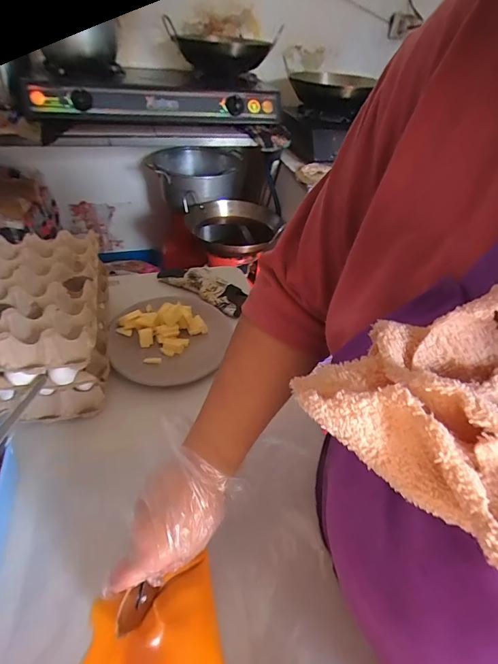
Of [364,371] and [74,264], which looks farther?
[74,264]

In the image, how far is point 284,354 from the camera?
340 mm

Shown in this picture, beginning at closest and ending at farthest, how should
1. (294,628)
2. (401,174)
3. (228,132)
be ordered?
(401,174)
(294,628)
(228,132)

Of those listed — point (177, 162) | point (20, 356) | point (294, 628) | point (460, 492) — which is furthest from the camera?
point (177, 162)

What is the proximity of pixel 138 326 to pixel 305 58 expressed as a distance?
1.521 metres

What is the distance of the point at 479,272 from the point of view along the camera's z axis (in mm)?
159

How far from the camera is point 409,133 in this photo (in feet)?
0.646

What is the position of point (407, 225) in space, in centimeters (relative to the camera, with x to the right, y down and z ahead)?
(8.5, -5.7, 20.3)

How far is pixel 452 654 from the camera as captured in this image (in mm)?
123

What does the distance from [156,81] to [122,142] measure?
0.195m

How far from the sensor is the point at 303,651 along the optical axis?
35.4 cm

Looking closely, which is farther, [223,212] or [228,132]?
[223,212]

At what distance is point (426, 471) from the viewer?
112mm

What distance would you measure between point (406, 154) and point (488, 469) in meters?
0.164

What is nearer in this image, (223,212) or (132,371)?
(132,371)

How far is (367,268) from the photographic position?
0.228 m

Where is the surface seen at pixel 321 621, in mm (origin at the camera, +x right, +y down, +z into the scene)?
(72, 286, 373)

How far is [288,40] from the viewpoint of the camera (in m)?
1.281

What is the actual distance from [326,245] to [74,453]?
0.407 m

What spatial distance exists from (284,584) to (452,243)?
14.82 inches

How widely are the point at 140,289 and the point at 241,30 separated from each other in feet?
3.746

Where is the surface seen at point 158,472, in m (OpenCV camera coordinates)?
(-0.082, 0.128, 0.344)

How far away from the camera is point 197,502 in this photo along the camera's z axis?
31.4 centimetres
